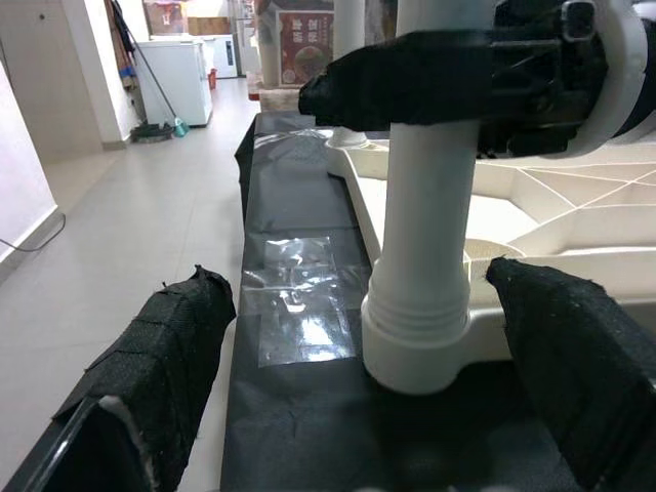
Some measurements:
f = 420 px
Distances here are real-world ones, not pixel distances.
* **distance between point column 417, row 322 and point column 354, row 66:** 125mm
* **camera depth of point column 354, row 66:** 130mm
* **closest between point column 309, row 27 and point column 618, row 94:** point column 618, row 94
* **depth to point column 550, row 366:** 79mm
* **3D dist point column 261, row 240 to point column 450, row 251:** 218mm
